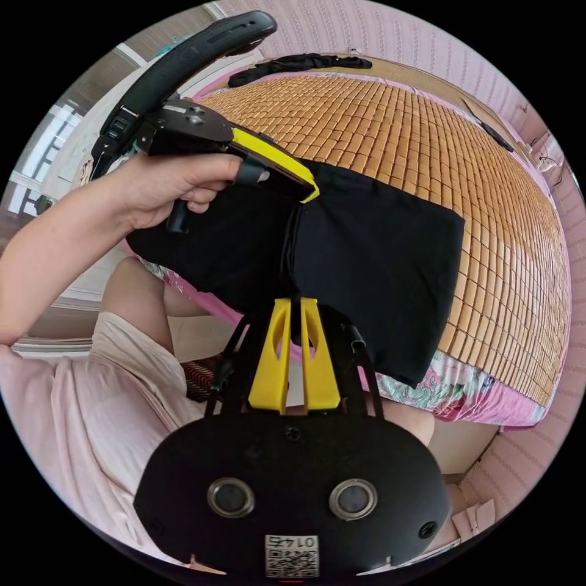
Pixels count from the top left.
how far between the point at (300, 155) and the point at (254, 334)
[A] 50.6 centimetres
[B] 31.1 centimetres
B
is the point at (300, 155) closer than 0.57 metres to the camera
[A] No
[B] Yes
B
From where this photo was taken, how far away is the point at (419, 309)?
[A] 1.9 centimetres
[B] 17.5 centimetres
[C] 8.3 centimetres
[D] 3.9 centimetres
B
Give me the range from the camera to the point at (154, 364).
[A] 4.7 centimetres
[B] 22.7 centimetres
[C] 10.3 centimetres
B
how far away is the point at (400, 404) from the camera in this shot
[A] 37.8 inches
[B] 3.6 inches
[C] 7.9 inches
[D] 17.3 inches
C
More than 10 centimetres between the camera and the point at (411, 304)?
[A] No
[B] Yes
B
